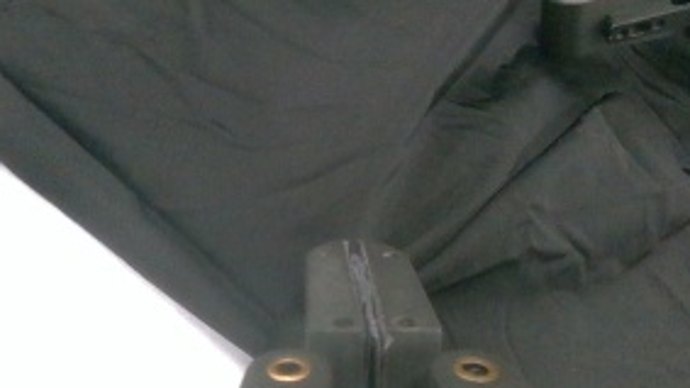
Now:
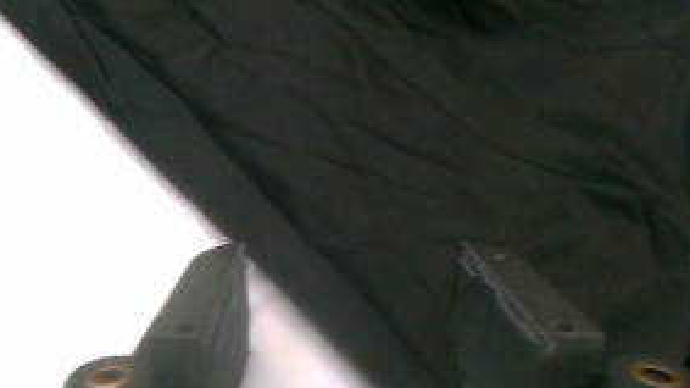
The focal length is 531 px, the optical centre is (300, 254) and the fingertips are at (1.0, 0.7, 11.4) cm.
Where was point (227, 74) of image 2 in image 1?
[35, 19]
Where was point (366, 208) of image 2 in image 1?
[214, 167]
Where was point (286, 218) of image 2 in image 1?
[120, 179]
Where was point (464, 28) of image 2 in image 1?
out of view
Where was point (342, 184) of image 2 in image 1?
[180, 140]
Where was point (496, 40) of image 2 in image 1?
out of view
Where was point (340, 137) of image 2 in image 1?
[174, 89]
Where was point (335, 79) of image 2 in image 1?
[166, 22]
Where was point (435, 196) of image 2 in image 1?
[290, 150]
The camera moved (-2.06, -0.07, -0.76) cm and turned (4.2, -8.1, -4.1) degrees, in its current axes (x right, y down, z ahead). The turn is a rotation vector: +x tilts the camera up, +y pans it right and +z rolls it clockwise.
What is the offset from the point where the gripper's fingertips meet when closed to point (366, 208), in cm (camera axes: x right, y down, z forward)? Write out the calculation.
Same point in image 1: (214, 167)
Lens distortion: small
With the camera's turn undone = (214, 167) rotated by (-4.2, 8.1, 4.1) degrees = (295, 204)
Parallax in x = 295 - 366 = -71 px
Pixels from centre = 295 - 300 = -5 px
Depth = (focal length × move right - pixels from centre × move ahead) / parallax = (531 × (-2.06) - (-5) × (-0.76)) / (-71) = (-1093.86 - 3.8) / (-71) = -1097.66 / (-71) = 15.5 cm
Right of the camera = (x - centre x) × depth / focal length = (366 - 300) × 15.5 / 531 = 1.9 cm
Down from the camera = (y - centre y) × depth / focal length = (208 - 254) × 15.5 / 531 = -1.3 cm
Offset = (right, down, depth) - fingertips = (1.9, -1.3, 15.5) - (1.0, 0.7, 11.4) = (0.9, -2.0, 4.1) cm
Between the fingers? no
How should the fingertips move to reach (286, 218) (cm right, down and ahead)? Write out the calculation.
Same point in image 1: (120, 179)
Lens distortion: small
With the camera's turn undone = (120, 179) rotated by (-4.2, 8.1, 4.1) degrees = (206, 211)
Parallax in x = 206 - 286 = -80 px
Pixels from centre = 206 - 300 = -94 px
Depth = (focal length × move right - pixels from centre × move ahead) / parallax = (531 × (-2.06) - (-94) × (-0.76)) / (-80) = (-1093.86 - 71.44) / (-80) = -1165.3 / (-80) = 14.6 cm
Right of the camera = (x - centre x) × depth / focal length = (286 - 300) × 14.6 / 531 = -0.4 cm
Down from the camera = (y - centre y) × depth / focal length = (218 - 254) × 14.6 / 531 = -1.0 cm
Offset = (right, down, depth) - fingertips = (-0.4, -1.0, 14.6) - (1.0, 0.7, 11.4) = (-1.4, -1.7, 3.2) cm
Between the fingers? no
